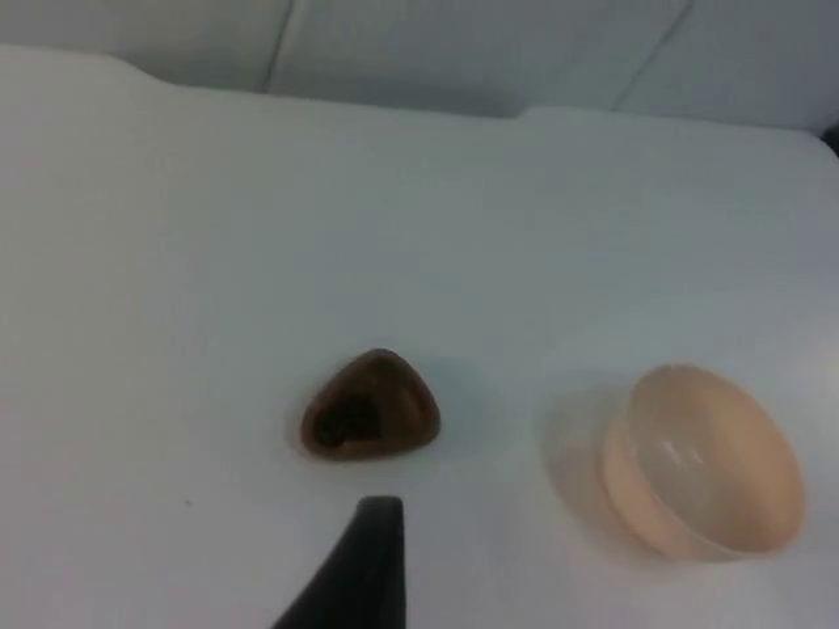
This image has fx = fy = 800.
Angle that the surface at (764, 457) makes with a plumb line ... 13°
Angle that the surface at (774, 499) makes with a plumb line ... 18°
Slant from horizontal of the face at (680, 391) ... 73°
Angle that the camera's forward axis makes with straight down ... 45°
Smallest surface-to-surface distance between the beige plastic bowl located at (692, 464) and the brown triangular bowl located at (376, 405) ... 118 mm
